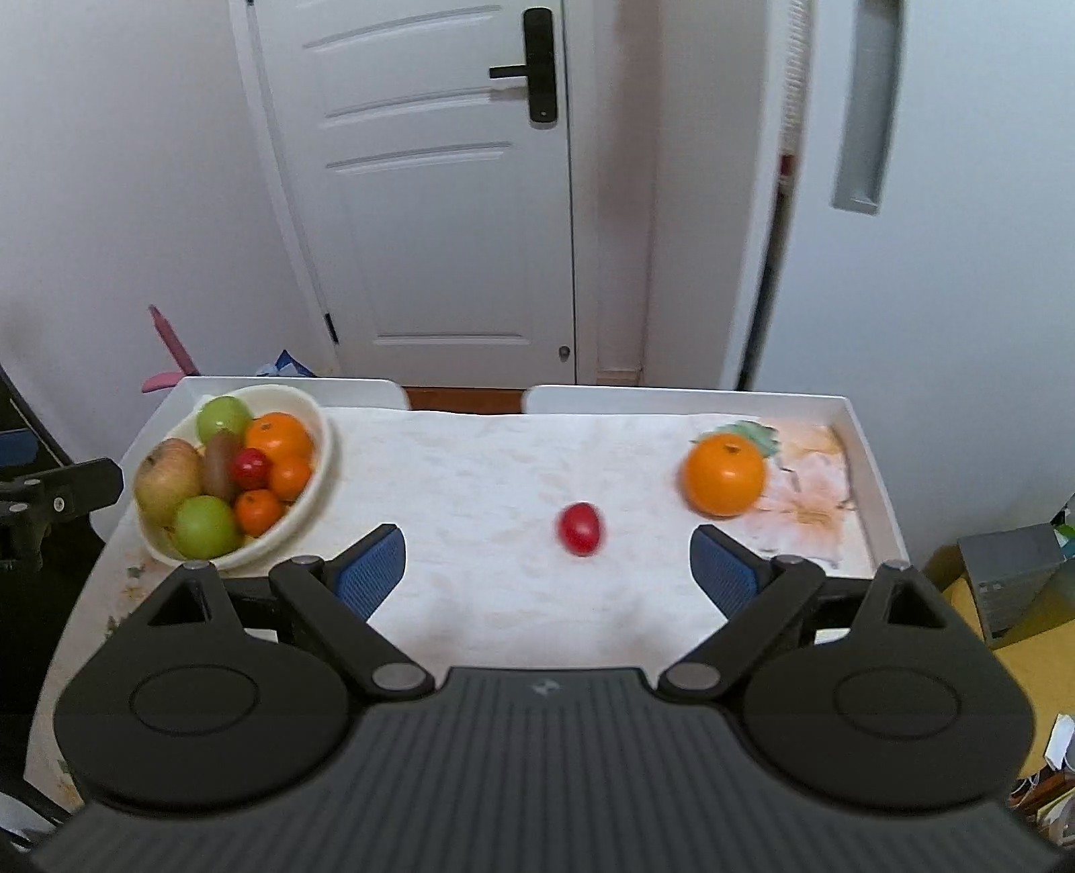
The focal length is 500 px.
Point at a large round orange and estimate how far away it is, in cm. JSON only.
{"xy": [722, 477], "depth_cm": 31.6}
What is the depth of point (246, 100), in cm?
93.8
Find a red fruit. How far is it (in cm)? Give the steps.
Pixel: (580, 522)
Endpoints: (579, 503), (579, 555)
Apparent size = 555 − 503 = 52 px
Physical size ≈ 3.4 cm
Distance from the camera = focal length × physical size ÷ apparent size = 500 × 3.4 ÷ 52 = 32.7 cm
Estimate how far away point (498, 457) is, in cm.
38.8
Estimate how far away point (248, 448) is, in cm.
32.9
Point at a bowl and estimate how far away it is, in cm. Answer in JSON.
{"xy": [263, 398], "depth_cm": 41.6}
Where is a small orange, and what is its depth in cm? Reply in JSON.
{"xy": [259, 510], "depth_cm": 32.0}
